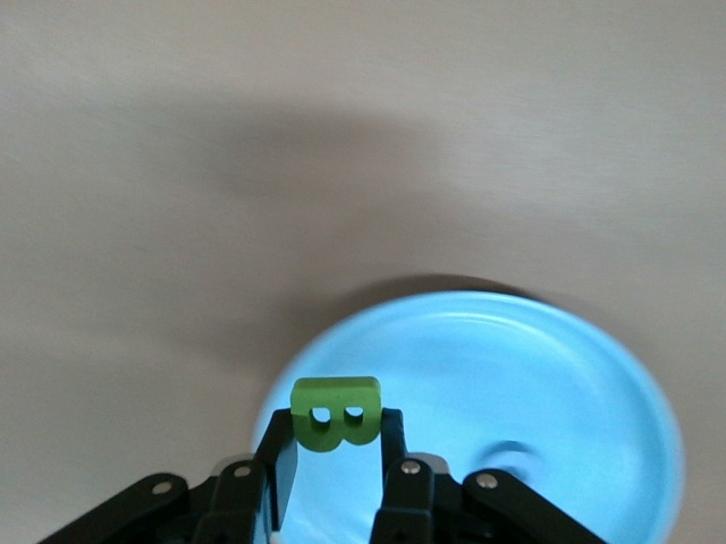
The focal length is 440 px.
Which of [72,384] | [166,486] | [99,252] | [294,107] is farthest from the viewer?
[72,384]

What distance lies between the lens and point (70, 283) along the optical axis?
225 millimetres

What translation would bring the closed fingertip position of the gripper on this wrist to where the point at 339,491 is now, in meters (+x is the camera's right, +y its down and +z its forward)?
(-0.003, 0.056, 0.069)

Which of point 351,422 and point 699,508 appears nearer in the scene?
point 351,422

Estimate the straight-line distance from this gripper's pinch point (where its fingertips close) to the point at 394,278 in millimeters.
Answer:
78

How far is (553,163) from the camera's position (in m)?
0.191

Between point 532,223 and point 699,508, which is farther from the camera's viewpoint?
point 699,508

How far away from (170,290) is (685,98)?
249 mm

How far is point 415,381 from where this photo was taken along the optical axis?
0.713 ft

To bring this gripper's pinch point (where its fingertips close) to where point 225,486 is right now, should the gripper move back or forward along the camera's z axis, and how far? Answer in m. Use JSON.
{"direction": "back", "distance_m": 0.054}

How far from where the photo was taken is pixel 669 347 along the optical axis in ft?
0.681

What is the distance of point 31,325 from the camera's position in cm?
23.3

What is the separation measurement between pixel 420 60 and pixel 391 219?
6.9cm

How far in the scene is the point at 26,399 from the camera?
245 mm

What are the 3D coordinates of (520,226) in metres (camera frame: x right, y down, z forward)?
(0.070, -0.022, 0.199)

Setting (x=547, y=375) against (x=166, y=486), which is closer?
(x=166, y=486)

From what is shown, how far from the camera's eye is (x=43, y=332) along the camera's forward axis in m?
0.234

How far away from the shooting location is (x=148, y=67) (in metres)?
0.195

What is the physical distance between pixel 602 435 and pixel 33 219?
0.301 m

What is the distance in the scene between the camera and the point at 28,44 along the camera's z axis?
0.197 meters

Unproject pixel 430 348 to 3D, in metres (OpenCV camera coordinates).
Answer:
(0.031, 0.036, 0.212)

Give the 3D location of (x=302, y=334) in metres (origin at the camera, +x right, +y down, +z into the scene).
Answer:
(-0.032, 0.031, 0.221)

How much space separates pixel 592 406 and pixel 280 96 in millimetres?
205

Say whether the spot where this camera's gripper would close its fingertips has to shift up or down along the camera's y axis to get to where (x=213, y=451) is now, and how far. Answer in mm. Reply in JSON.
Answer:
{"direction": "down", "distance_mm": 40}

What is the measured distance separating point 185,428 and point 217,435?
18mm

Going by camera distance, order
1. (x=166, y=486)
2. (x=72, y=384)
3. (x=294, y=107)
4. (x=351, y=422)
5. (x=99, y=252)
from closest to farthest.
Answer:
(x=166, y=486), (x=351, y=422), (x=294, y=107), (x=99, y=252), (x=72, y=384)

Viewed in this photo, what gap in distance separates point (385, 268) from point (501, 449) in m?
0.112
